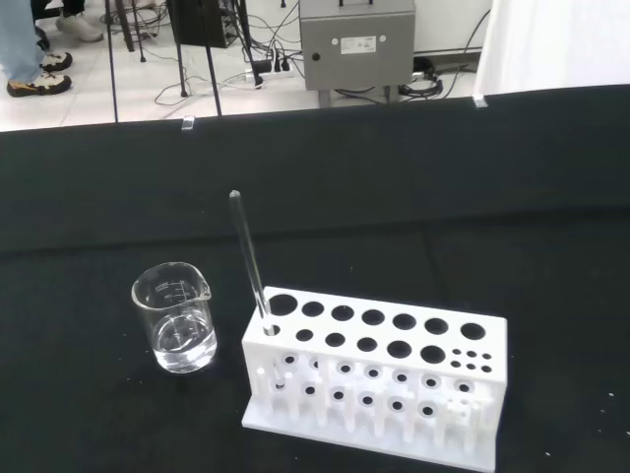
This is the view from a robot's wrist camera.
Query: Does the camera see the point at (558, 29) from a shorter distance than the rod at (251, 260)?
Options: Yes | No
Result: No
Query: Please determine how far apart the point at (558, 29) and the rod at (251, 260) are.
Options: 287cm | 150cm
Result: 150cm
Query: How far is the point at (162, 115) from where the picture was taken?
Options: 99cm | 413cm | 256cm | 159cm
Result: 256cm
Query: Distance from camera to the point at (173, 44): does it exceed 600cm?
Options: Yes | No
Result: No
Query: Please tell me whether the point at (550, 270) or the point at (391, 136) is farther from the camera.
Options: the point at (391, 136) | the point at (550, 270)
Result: the point at (391, 136)
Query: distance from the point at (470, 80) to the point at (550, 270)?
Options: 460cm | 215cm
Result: 215cm
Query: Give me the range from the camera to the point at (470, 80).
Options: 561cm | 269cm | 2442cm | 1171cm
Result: 269cm
